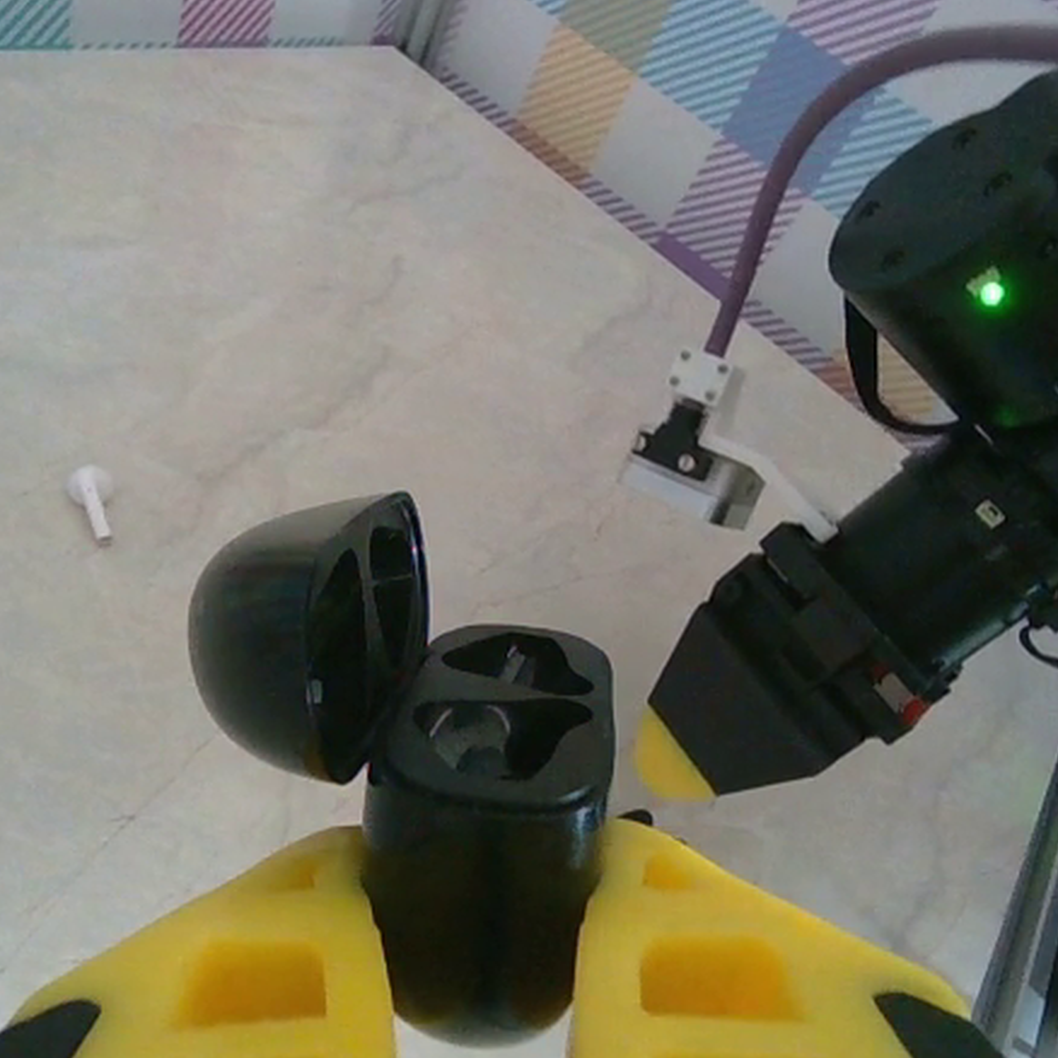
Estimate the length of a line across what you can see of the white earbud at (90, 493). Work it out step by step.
Real size: about 2.6 cm
Endpoints: (90, 464), (90, 530)
Size in the image = 530 - 464 = 66 px
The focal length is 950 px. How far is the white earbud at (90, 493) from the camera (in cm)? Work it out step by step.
Distance = focal length * real size / size in the image = 950 * 2.6 / 66 = 37.4 cm
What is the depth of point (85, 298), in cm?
44.4
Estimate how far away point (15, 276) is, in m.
0.436
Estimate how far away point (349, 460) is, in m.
0.438
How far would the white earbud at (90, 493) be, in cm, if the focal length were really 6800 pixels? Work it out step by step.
Distance = focal length * real size / size in the image = 6800 * 2.6 / 66 = 267.9 cm
